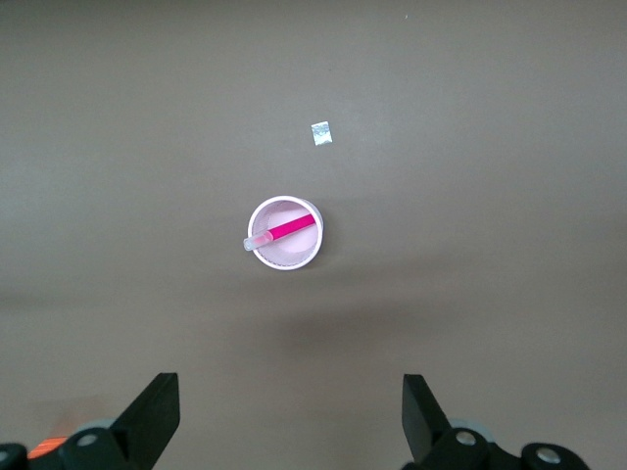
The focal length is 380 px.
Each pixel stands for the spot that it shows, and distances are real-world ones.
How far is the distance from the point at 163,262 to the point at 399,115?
402 mm

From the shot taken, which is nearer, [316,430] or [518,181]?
[518,181]

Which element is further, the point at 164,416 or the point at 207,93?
the point at 207,93

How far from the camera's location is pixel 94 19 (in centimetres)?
51.8

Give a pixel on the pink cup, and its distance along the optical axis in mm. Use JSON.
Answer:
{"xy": [290, 257], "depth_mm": 514}

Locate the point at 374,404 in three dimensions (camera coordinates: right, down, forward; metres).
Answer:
(0.090, 0.256, 0.583)

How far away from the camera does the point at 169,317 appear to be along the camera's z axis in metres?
0.58

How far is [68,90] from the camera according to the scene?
53.6 cm

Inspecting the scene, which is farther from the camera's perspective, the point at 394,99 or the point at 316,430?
the point at 316,430

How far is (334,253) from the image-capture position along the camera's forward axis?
55.0 cm

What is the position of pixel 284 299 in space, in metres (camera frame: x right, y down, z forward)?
(-0.048, 0.089, 0.565)

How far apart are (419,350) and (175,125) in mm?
481

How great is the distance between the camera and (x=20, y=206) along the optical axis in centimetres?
56.7

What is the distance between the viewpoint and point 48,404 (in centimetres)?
61.8

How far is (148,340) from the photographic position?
0.59 m

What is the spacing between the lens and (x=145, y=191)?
552mm

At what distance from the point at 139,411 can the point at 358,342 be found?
0.47 metres

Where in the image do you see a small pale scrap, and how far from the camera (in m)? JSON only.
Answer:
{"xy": [320, 134], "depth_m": 0.525}

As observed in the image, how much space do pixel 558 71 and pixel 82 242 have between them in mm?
712
